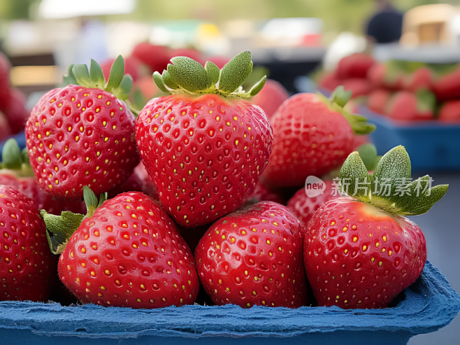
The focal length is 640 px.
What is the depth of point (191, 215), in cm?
18.5
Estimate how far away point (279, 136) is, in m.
0.219
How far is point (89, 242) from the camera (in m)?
0.170
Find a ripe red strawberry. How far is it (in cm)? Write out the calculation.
Location: (204, 138)
Edge pixels: (197, 225), (208, 61)
Span in pixels = sqrt((208 - 197)^2 + (225 - 61)^2) = 164 px
Real span: about 4.6 cm
Depth = focal length * real span / span in pixels = 640 * 4.6 / 164 = 18.0 cm
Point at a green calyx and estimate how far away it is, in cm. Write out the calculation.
Location: (207, 77)
Edge pixels: (153, 77), (265, 77)
Span in pixels = 265 - 153 = 112 px
Real span: about 3.1 cm
Depth = focal length * real span / span in pixels = 640 * 3.1 / 112 = 17.7 cm
